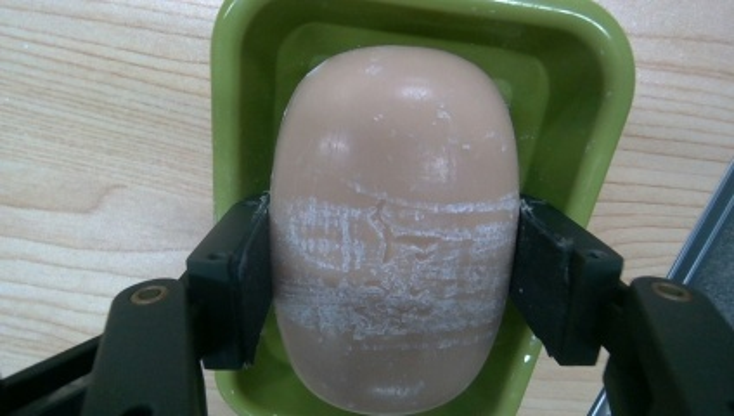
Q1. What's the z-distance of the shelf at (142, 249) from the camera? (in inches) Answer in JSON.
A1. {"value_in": null}

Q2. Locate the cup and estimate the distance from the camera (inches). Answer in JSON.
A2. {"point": null, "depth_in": null}

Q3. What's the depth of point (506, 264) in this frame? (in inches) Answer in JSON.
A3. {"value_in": 3}

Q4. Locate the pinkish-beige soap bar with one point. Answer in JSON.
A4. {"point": [393, 174]}

